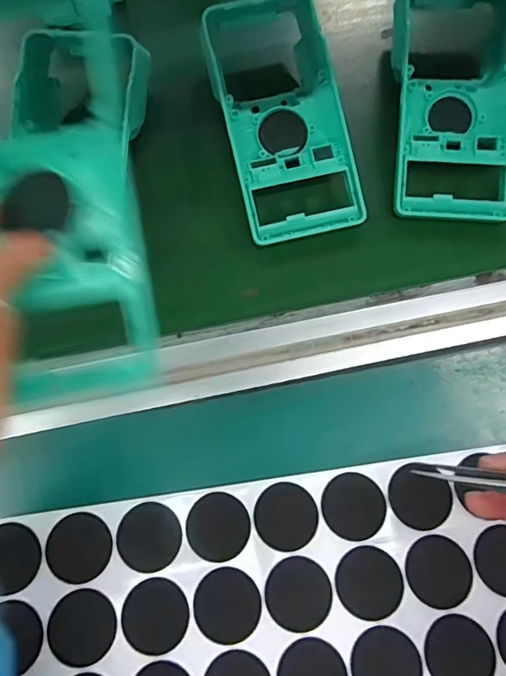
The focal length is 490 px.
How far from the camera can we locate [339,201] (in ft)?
1.134

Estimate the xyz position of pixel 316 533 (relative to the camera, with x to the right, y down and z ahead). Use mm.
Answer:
(34, 105, 269)

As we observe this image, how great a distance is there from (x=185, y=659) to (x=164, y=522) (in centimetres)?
6.5

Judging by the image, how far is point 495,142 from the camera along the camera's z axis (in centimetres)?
34.1

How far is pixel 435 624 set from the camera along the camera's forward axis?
25.7 cm

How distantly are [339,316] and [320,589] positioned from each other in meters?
0.160

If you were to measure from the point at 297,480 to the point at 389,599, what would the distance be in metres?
0.074

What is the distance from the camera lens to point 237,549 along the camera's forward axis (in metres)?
0.266

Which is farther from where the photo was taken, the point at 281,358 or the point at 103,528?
the point at 281,358

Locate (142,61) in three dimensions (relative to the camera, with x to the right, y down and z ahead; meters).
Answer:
(-0.080, -0.200, 0.343)

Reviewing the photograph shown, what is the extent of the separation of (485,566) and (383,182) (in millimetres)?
253

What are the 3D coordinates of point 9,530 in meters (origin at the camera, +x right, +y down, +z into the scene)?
(-0.130, 0.102, 0.260)

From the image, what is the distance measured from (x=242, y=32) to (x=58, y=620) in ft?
1.360

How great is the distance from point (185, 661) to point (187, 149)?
1.056 ft

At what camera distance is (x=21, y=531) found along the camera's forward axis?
0.859 feet

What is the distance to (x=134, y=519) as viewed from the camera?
0.883ft

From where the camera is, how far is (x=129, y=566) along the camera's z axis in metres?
0.263

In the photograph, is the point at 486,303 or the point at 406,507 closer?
the point at 406,507

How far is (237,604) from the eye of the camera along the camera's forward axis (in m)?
0.257

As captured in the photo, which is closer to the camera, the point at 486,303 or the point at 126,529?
the point at 126,529

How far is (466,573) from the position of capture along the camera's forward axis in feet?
0.866
